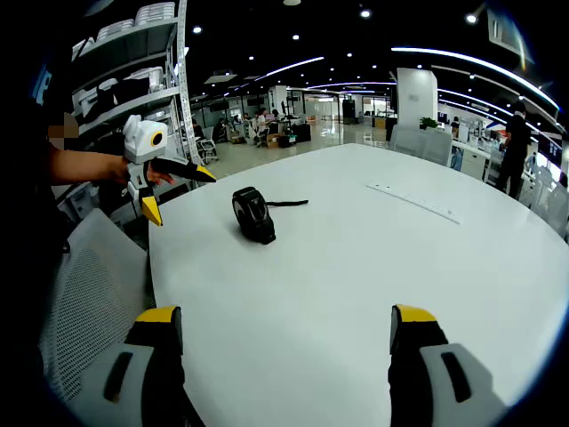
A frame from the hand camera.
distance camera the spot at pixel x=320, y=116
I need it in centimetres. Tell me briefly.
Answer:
Maybe 527 cm.
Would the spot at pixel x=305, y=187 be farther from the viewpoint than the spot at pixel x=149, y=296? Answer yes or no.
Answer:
Yes
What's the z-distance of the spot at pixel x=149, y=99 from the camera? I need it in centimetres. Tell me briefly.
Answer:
That's 63 cm.
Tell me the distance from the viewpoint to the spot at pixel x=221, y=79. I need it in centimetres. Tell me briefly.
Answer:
I'd estimate 412 cm.
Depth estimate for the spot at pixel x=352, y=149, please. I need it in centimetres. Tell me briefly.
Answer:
Depth: 91 cm.
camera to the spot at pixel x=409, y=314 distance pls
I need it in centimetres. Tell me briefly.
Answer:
I'd say 8 cm.
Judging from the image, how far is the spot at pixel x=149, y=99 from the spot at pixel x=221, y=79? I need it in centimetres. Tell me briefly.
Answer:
It comes to 507 cm.
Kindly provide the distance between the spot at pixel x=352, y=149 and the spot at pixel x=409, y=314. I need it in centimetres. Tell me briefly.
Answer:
Looks like 97 cm.
